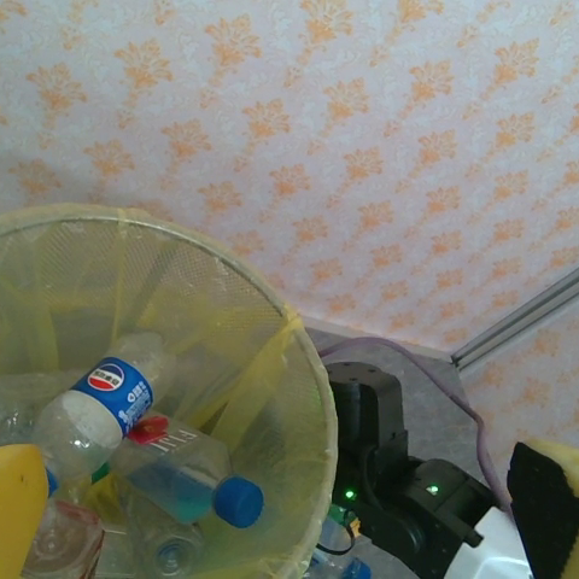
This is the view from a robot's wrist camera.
Between the bin near (34, 292) and the blue cap near (243, 491), which object is the farther one from the gripper's fingertips? the bin
The blue-capped bottle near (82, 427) is the target. Which way does the blue cap near (243, 491) have to move in the image to reach it, right or left? left
Up or down in the image: which way must the bin near (34, 292) move to reach the blue-capped bottle? down
